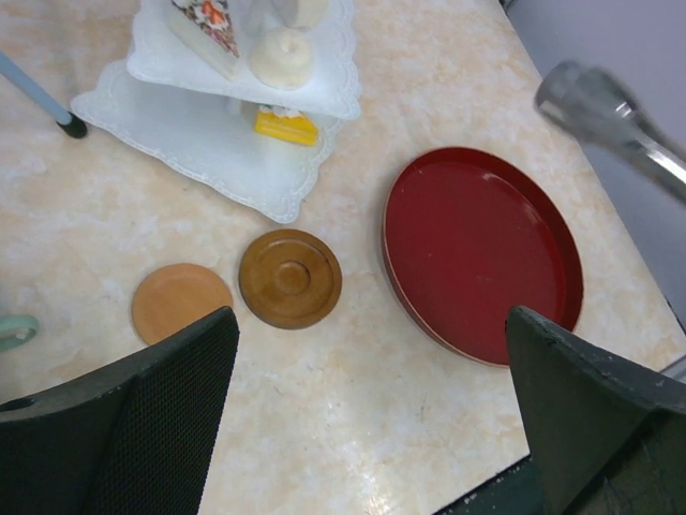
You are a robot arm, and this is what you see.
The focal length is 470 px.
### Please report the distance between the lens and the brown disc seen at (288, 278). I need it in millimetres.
490 mm.

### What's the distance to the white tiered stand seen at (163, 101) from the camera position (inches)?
20.0 in.

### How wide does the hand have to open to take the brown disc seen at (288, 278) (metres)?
0.107 m.

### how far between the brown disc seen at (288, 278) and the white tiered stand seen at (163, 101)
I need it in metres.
0.242 m.

